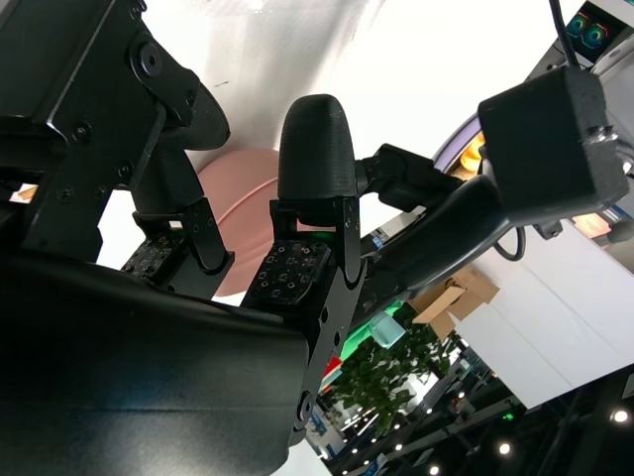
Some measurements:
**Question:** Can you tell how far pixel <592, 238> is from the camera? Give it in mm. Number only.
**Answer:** 1958

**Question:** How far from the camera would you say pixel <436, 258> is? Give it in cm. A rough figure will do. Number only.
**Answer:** 24

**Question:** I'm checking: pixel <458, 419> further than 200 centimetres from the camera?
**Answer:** yes

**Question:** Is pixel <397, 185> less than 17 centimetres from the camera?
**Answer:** no

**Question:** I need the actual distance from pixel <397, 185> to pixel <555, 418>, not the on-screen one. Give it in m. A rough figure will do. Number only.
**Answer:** 4.12

